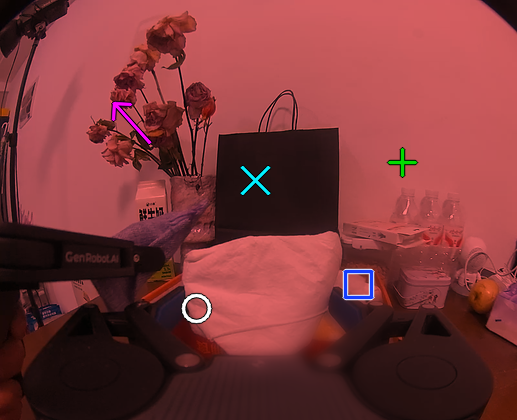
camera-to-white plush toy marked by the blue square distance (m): 0.248
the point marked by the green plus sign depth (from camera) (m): 0.453
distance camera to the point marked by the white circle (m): 0.128
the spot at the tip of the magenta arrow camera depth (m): 0.432
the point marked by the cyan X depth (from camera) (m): 0.457
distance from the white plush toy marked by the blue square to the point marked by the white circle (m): 0.190
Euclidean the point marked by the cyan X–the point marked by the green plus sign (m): 0.332
